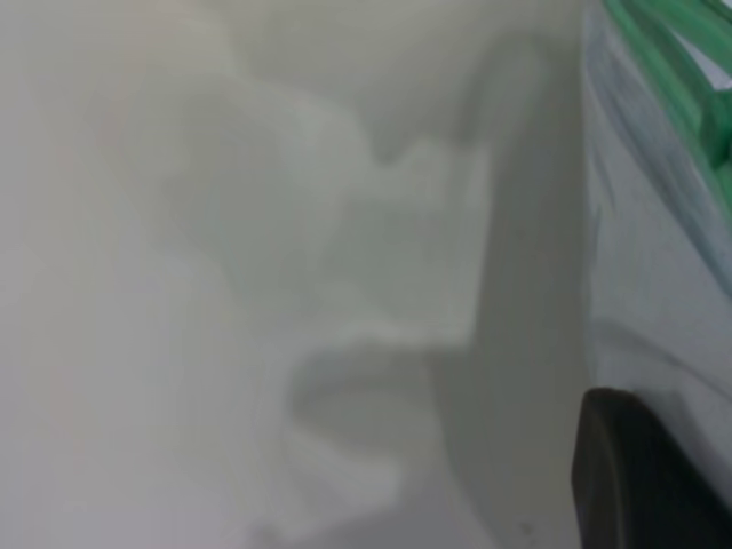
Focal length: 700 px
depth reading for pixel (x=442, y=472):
7.4 inches
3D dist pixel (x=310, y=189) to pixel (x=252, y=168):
0.7 inches
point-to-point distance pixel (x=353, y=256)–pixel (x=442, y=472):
2.5 inches
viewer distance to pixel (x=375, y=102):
8.0 inches
